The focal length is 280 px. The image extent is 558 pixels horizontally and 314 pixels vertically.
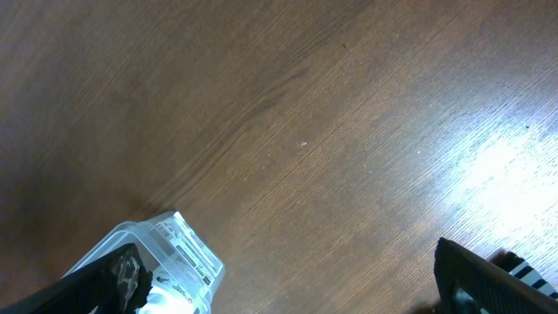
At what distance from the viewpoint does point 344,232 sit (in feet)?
1.150

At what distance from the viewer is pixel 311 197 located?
35.2 centimetres

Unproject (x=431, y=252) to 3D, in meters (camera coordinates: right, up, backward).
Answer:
(0.047, -0.030, -0.086)

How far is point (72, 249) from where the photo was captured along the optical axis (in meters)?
0.403

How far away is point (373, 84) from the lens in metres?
0.332

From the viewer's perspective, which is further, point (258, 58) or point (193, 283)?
point (258, 58)

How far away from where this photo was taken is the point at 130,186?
38.3 cm

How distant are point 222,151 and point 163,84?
0.117 metres

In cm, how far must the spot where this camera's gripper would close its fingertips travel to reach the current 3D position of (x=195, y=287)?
22.9

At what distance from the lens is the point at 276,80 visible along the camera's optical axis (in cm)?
34.6

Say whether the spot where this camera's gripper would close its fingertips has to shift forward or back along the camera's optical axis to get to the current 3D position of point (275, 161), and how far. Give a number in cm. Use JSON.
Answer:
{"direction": "forward", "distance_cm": 25.9}

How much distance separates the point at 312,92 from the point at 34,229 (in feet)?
1.451

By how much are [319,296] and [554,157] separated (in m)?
0.316

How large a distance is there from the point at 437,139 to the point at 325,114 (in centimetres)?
13.3

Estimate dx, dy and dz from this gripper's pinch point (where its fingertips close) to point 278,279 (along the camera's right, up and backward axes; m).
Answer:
(0.003, -0.126, -0.272)

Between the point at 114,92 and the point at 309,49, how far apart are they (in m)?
0.261

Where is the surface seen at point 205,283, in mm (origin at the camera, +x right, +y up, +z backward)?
(-76, -137, -302)

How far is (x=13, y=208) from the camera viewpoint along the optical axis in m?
0.410

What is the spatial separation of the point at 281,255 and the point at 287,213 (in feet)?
0.187

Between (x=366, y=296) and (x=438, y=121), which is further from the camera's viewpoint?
(x=366, y=296)

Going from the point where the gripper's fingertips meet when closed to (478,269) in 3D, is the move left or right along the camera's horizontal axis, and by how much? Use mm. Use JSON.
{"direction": "right", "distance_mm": 51}

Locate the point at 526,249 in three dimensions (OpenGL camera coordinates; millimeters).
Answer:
(290, -108, -325)

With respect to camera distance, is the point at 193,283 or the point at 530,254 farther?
the point at 530,254

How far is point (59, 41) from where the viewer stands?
379mm

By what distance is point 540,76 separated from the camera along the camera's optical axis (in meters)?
0.309
